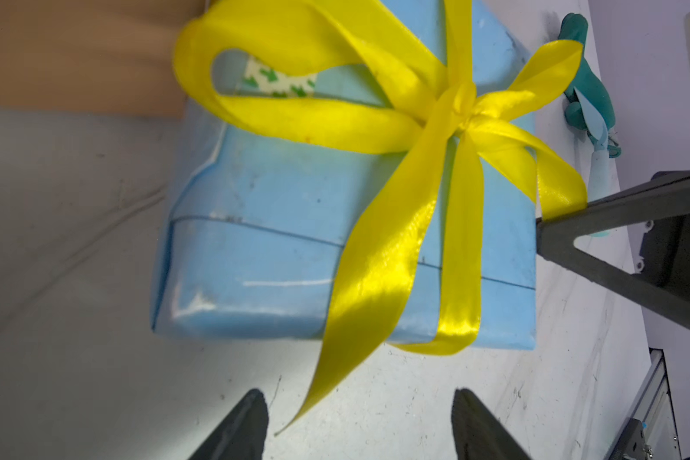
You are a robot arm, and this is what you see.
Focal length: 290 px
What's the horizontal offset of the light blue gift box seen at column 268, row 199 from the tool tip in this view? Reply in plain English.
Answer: I need to move sideways to line up with the light blue gift box, and the move is 2.4 cm left.
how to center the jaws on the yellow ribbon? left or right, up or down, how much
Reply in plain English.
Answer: The sideways and vertical offset from the gripper's axis to the yellow ribbon is 1.5 cm left and 10.0 cm up.
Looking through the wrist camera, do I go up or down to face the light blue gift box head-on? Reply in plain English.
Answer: In the wrist camera frame, the gripper points at the light blue gift box by going up.
